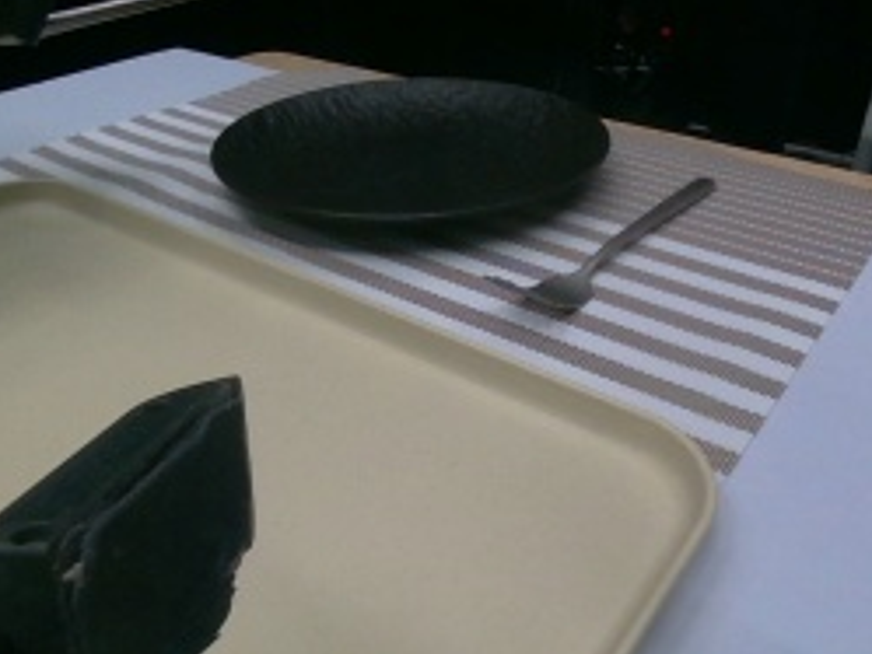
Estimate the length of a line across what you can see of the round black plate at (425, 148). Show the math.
Real span ≈ 20.3 cm
Opposite edges: (211, 164), (606, 137)
Span in the image = √((606 - 211)² + (164 - 137)²) = 396 px
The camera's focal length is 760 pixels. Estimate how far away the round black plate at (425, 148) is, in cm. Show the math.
Distance from the camera = focal length · real span / span in the image = 760 · 20.3 / 396 = 39.0 cm
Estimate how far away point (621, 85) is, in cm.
178.4
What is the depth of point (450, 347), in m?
0.268
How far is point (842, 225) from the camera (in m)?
0.371
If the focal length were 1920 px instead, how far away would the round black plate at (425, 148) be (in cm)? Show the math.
Distance from the camera = focal length · real span / span in the image = 1920 · 20.3 / 396 = 98.4 cm
